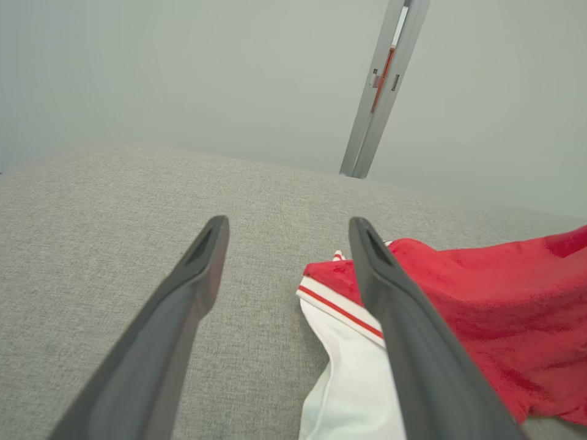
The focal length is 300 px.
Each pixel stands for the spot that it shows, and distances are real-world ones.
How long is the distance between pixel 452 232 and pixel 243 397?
0.306m

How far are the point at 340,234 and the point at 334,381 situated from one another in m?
0.158

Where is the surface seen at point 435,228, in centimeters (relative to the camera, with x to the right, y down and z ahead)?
(17.2, 1.0, 37.1)

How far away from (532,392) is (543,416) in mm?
23

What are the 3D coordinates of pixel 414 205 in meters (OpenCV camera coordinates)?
(0.167, -0.021, 0.419)

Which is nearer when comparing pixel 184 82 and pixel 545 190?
pixel 184 82

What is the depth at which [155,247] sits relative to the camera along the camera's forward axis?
0.256m

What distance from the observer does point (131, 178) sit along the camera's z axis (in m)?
0.341

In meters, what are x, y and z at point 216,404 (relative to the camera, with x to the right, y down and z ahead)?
(-0.045, 0.107, 0.173)

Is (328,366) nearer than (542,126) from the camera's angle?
Yes

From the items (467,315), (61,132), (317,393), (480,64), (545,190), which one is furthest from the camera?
(545,190)

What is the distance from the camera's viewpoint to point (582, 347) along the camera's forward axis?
7.58 inches

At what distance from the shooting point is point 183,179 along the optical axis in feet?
1.175

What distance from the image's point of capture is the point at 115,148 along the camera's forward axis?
41.4 centimetres

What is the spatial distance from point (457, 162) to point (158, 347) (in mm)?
858

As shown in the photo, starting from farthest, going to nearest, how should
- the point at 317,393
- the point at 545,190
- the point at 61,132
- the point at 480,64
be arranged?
the point at 545,190 > the point at 61,132 > the point at 480,64 > the point at 317,393

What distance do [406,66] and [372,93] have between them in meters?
0.088

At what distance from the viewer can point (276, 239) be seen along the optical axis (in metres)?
0.293

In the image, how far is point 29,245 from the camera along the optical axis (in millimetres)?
233

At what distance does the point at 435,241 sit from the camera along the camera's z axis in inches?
13.50

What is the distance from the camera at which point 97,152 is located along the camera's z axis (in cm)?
39.3

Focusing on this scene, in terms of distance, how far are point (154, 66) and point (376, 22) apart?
48.7cm

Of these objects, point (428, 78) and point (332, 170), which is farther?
point (332, 170)
